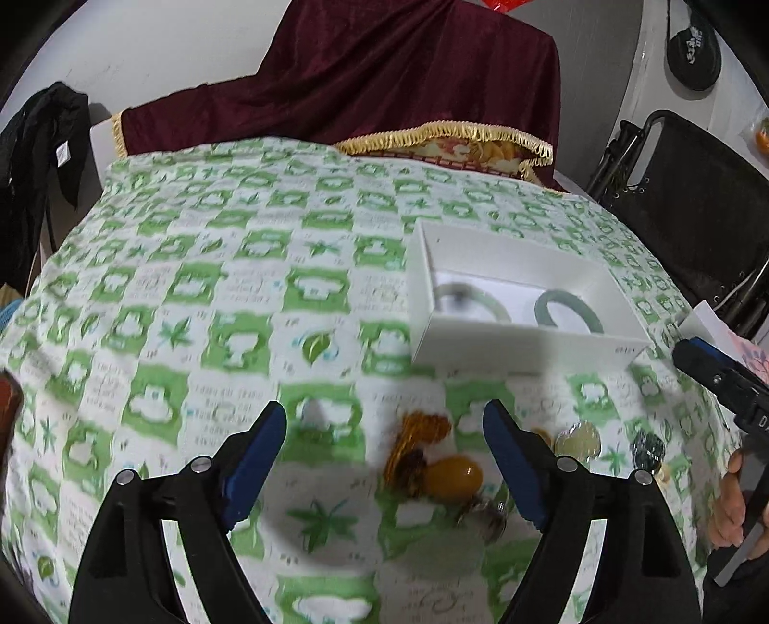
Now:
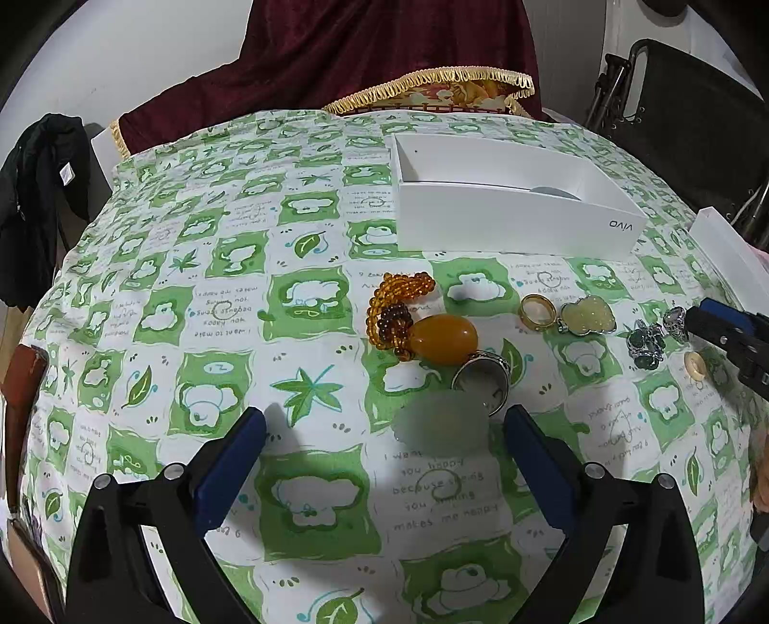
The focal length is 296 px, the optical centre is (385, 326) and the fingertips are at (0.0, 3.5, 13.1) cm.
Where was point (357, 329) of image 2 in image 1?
[370, 462]
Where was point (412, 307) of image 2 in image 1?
[427, 448]
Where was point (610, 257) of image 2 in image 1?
[606, 372]
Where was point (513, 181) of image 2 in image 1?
[526, 278]
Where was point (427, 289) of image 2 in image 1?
[443, 432]
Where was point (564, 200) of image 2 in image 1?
[575, 334]
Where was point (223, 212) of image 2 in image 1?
[220, 273]
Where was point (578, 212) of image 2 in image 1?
[588, 343]
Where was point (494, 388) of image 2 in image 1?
[491, 519]
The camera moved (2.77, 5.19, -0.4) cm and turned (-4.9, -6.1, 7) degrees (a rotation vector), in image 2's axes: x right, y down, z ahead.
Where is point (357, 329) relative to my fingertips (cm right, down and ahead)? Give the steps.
Same point in image 1: (370, 462)
Lens distortion: too large to triangulate
Estimated depth ≈ 13.9 cm
Right of the camera = (x - centre x) * depth / focal length = (357 - 385) * 13.9 / 296 = -1.3 cm
Down from the camera = (y - centre y) * depth / focal length = (329 - 326) * 13.9 / 296 = 0.1 cm
From the fingertips = (right, down, depth) - fingertips = (-1.3, 0.1, 13.9) - (0.0, 3.5, 13.1) = (-1.3, -3.4, 0.8) cm
Between the fingers? no
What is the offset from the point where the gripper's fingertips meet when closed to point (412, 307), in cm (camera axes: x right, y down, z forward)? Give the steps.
Same point in image 1: (427, 448)
Lens distortion: small
With the camera's turn undone = (427, 448) rotated by (4.9, 6.1, -7) degrees = (471, 414)
Disparity in y = 414 - 307 = 107 px
Pixels from centre = 414 - 326 = 88 px
Depth = (focal length * move down - pixels from centre * move ahead) / disparity = (296 * 5.19 - 88 * (-0.4)) / 107 = (1536.24 - (-35.2)) / 107 = 1571.44 / 107 = 14.7 cm
Right of the camera = (x - centre x) * depth / focal length = (412 - 385) * 14.7 / 296 = 1.3 cm
Down from the camera = (y - centre y) * depth / focal length = (307 - 326) * 14.7 / 296 = -0.9 cm
From the fingertips = (right, down, depth) - fingertips = (1.3, -0.9, 14.7) - (0.0, 3.5, 13.1) = (1.3, -4.4, 1.6) cm
Between the fingers? no
